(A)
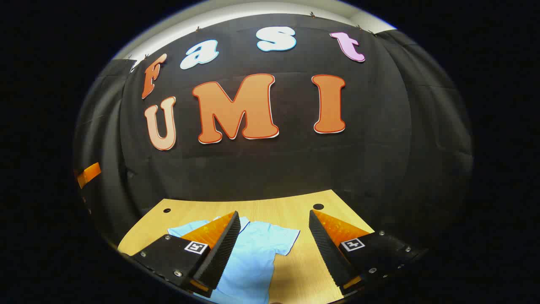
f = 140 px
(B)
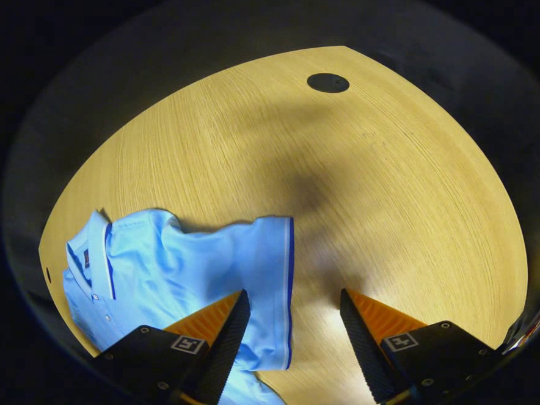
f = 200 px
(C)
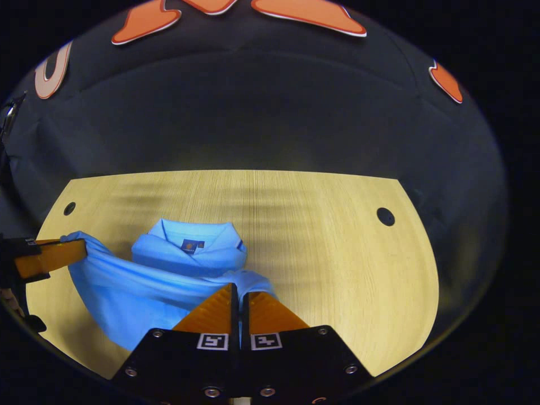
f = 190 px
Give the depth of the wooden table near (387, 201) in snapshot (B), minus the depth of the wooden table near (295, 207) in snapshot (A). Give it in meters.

-0.440

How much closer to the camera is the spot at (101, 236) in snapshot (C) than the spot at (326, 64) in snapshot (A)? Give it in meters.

0.202

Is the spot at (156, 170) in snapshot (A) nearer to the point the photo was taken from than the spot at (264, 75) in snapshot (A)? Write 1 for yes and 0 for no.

0

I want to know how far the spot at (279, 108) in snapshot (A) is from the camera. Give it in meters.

0.517

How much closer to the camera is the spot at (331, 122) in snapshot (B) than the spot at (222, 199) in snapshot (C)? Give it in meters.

0.201

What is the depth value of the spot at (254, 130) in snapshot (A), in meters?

0.538

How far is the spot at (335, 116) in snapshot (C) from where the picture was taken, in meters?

0.288

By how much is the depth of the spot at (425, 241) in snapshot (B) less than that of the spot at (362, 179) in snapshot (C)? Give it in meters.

0.338

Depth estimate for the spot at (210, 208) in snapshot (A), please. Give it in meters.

0.606

